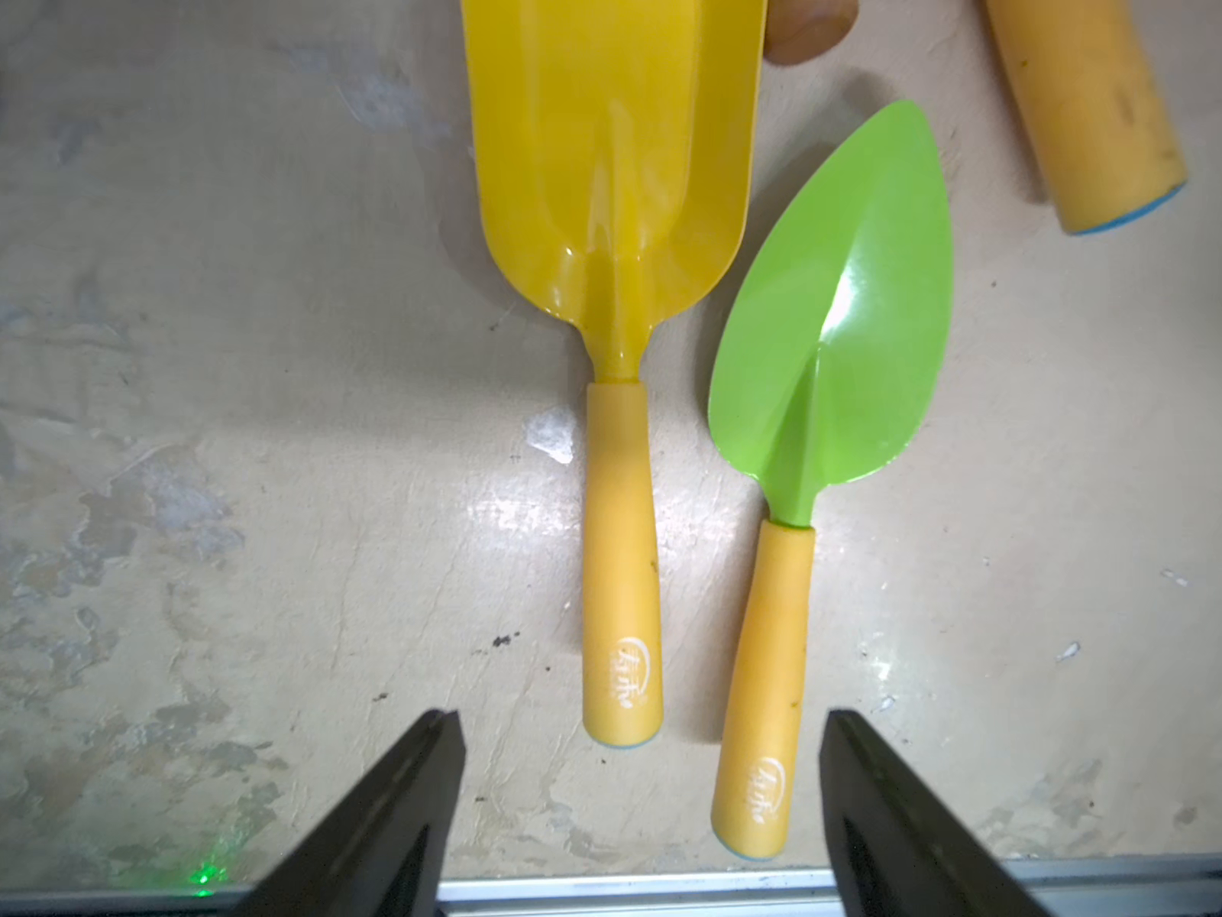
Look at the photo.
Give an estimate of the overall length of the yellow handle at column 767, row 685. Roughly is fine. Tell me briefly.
Roughly 0.10 m at its longest.
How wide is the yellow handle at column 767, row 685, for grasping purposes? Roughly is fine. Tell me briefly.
Probably around 0.02 m.
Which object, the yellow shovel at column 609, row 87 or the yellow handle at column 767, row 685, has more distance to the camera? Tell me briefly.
The yellow handle, by depth.
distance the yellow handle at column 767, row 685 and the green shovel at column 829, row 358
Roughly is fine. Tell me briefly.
Somewhere around 0.10 m.
